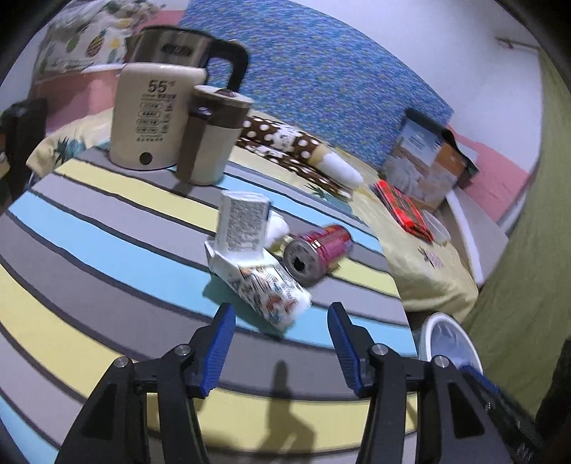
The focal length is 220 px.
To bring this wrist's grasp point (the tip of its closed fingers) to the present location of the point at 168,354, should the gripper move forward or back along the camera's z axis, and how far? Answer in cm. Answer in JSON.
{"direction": "back", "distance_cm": 6.0}

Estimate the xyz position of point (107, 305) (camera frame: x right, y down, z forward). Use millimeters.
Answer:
(-140, 44, 130)

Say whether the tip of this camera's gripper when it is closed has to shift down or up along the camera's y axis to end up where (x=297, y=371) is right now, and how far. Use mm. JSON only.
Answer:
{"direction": "down", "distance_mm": 69}

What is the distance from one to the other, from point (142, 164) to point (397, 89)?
153.0cm

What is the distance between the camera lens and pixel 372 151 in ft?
4.383

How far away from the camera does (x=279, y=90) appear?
1.070 metres

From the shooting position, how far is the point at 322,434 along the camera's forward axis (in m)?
0.130

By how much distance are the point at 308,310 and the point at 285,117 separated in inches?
51.80

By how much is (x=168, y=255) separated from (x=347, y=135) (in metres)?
1.425

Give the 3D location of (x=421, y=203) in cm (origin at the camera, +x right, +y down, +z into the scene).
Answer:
(85.6, -29.0, 114.4)

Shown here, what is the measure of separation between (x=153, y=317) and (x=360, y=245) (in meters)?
0.336

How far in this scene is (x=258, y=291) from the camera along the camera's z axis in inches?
6.28

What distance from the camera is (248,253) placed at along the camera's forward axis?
0.649 ft

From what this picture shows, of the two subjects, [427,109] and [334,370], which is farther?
[427,109]

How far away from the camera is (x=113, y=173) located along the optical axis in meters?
0.230

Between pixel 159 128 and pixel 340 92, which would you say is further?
pixel 340 92

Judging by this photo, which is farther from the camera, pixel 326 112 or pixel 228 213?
pixel 326 112

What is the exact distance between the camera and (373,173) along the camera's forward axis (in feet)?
4.350

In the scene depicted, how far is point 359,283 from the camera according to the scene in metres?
0.294

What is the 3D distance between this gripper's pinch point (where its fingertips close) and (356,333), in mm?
52

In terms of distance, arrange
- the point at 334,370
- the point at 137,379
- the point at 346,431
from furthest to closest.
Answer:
the point at 334,370 → the point at 346,431 → the point at 137,379

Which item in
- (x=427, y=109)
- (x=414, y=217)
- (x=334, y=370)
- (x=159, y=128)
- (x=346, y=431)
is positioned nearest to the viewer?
(x=346, y=431)

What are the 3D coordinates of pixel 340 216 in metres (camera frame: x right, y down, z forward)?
(0.113, -0.066, 0.420)

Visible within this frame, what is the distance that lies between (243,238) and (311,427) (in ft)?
0.567

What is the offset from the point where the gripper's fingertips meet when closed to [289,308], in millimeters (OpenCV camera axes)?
(5, 9, 30)

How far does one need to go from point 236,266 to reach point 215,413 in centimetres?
11.0

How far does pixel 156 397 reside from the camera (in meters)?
0.106
